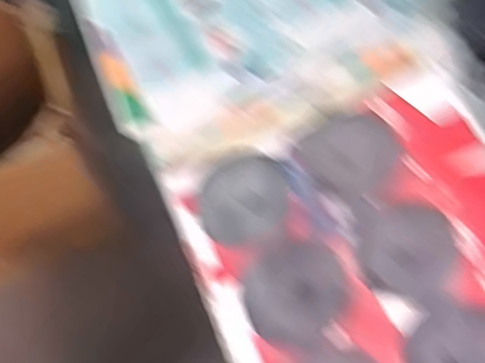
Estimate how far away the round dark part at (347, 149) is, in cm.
87.4
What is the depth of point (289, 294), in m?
0.772
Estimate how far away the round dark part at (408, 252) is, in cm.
79.5
